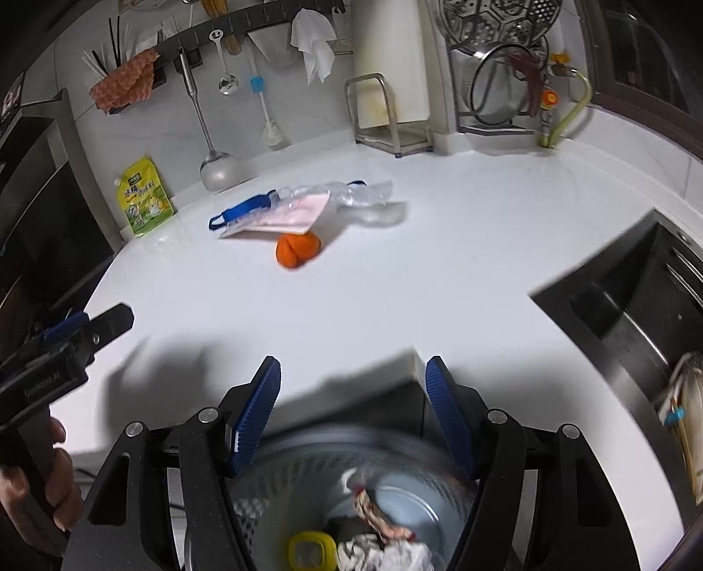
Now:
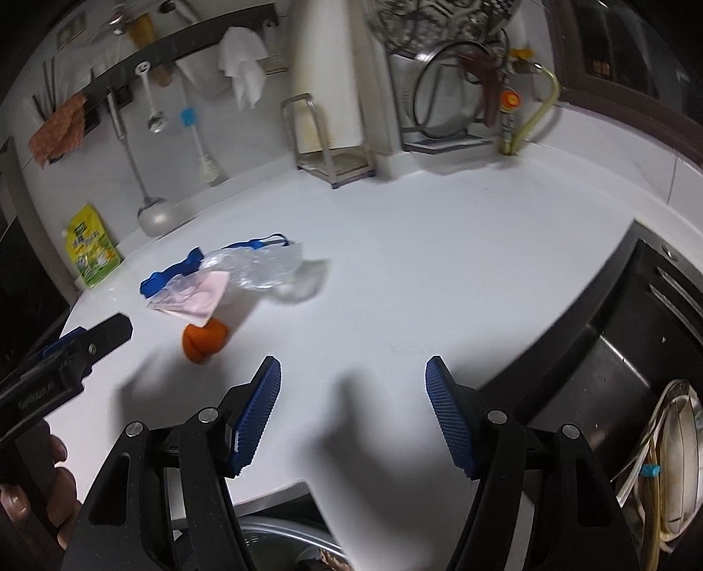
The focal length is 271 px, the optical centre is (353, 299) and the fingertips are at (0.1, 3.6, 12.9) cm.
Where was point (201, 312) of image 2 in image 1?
[301, 222]
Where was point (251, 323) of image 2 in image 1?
[342, 241]
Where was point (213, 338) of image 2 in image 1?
[310, 246]
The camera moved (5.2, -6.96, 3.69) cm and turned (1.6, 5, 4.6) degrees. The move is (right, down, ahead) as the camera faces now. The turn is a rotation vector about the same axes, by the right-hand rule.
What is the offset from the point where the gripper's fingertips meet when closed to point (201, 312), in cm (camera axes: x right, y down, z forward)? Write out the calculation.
In image 1: (301, 222)
Lens distortion: too large to triangulate
Depth ≈ 20.1 cm
Right of the camera ≈ -12.7 cm
Down from the camera ≈ 1.1 cm
Offset = (right, down, depth) - fingertips = (-12.7, 1.1, 20.1) - (0.1, 3.6, 12.9) = (-12.8, -2.5, 7.2) cm
Between the fingers? no
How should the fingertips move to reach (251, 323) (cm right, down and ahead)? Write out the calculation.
In image 1: (342, 241)
Lens distortion: small
With the camera's turn undone = (342, 241) rotated by (-1.6, -5, -4.6) degrees = (314, 250)
Disparity in y = 250 - 323 = -73 px
Pixels from centre = 250 - 299 = -49 px
Depth = (focal length · move down - pixels from centre · move ahead) / disparity = (271 · (-6.96) - (-49) · 3.69) / (-73) = (-1886.16 - (-180.81)) / (-73) = -1705.35 / (-73) = 23.4 cm
Right of the camera ≈ -9.3 cm
Down from the camera ≈ 2.1 cm
Offset = (right, down, depth) - fingertips = (-9.3, 2.1, 23.4) - (0.1, 3.6, 12.9) = (-9.4, -1.5, 10.5) cm
Between the fingers? no
